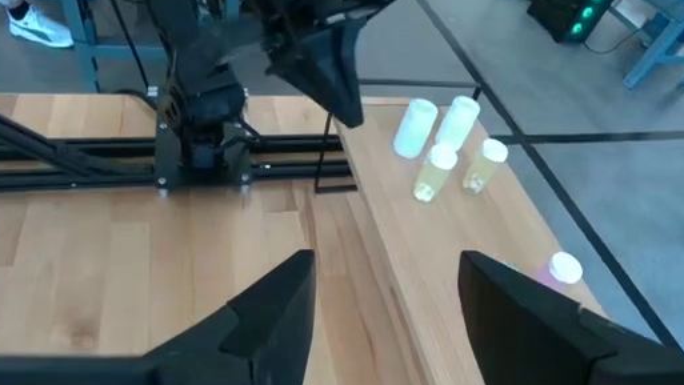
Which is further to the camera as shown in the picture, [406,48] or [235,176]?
[406,48]

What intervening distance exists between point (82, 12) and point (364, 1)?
1.674m

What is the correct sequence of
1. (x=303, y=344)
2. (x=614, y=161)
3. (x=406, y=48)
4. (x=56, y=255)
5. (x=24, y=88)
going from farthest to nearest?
(x=406, y=48) → (x=614, y=161) → (x=24, y=88) → (x=56, y=255) → (x=303, y=344)

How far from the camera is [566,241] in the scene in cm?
186.6

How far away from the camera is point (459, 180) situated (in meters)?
0.492

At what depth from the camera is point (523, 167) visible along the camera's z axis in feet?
7.054

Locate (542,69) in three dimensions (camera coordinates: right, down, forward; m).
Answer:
(1.344, -0.824, 2.880)

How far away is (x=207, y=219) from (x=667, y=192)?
2.543 metres

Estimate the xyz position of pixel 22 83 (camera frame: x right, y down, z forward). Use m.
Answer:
(-1.378, -0.470, 1.852)

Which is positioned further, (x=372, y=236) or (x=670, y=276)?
(x=670, y=276)

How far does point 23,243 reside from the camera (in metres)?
0.495

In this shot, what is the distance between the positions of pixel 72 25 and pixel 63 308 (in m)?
1.561

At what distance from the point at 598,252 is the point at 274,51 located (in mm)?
1966

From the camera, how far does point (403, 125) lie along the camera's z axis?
1.616 ft

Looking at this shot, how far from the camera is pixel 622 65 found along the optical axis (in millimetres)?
3166

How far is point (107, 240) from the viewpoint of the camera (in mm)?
518

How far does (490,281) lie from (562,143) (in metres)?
2.569

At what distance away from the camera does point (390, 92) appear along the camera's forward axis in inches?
91.82

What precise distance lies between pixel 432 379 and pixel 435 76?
2.415m

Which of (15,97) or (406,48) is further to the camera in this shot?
(406,48)

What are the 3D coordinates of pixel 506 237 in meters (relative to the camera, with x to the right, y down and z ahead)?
(0.172, 0.047, 0.448)

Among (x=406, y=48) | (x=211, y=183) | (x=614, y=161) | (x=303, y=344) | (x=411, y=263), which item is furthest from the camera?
(x=406, y=48)

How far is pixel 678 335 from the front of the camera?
64.92 inches
